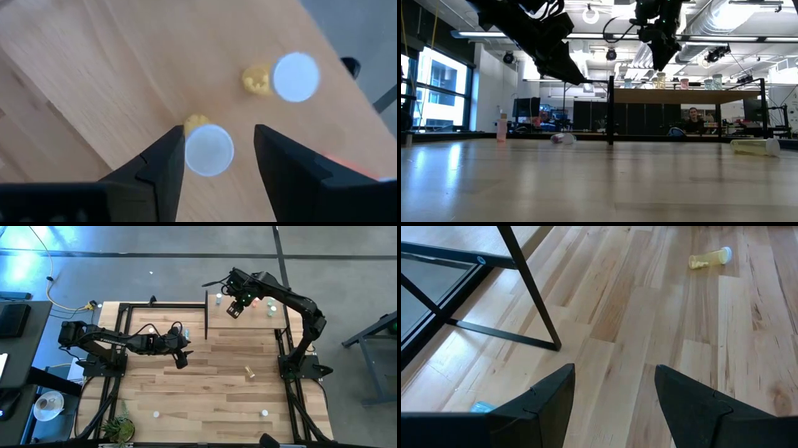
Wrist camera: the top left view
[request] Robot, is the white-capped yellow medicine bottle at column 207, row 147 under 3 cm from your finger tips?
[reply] yes
